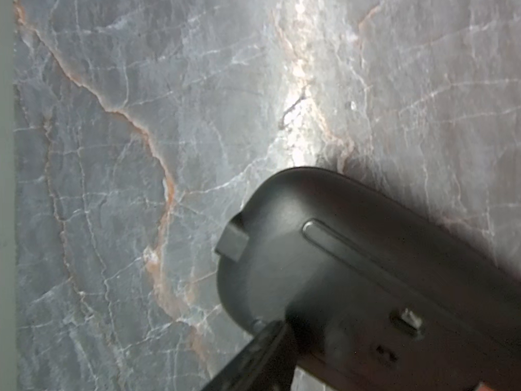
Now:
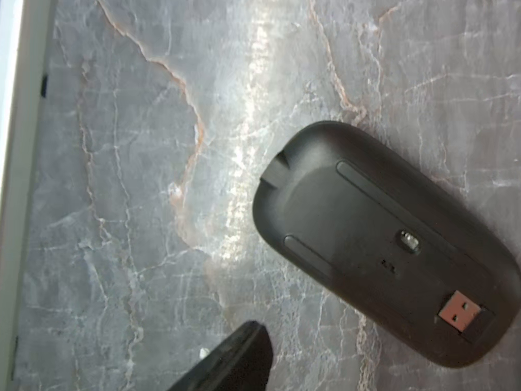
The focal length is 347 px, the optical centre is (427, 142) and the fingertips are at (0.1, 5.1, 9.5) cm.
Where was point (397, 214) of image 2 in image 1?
[388, 286]
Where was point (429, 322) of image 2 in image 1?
out of view
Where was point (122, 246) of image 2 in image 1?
[105, 321]
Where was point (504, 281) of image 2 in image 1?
out of view
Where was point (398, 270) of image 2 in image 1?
[400, 359]
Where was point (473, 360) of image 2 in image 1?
out of view
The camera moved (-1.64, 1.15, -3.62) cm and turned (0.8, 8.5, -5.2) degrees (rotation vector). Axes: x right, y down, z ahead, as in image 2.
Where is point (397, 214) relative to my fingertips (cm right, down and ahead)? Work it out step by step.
In image 1: (388, 286)
Lens distortion: small
Corrected for the turn = (388, 286) rotated by (-0.8, -8.5, 5.2) degrees = (320, 290)
Shift in x = 320 - 397 = -77 px
Pixels from centre = 320 - 427 = -107 px
Depth = (focal length * move right - pixels from centre * move ahead) / shift = (347 * (-1.64) - (-107) * (-3.62)) / (-77) = (-569.08 - 387.34) / (-77) = -956.42 / (-77) = 12.4 cm
Right of the camera ≈ -1.1 cm
Down from the camera ≈ 2.4 cm
From the fingertips = (right, down, depth) - fingertips = (-1.1, 2.4, 12.4) - (0.1, 5.1, 9.5) = (-1.2, -2.7, 2.9) cm
Would closing now pinch that exact spot? no
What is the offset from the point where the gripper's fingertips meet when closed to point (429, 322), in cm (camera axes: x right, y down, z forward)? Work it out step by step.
In image 1: out of view, so can't triangulate
Depth by eye ≈ 13.7 cm
Right of the camera ≈ 0.1 cm
Down from the camera ≈ 6.6 cm
From the fingertips = (right, down, depth) - fingertips = (0.1, 6.6, 13.7) - (0.1, 5.1, 9.5) = (0.0, 1.5, 4.2) cm
Would closing now pinch that exact spot? no
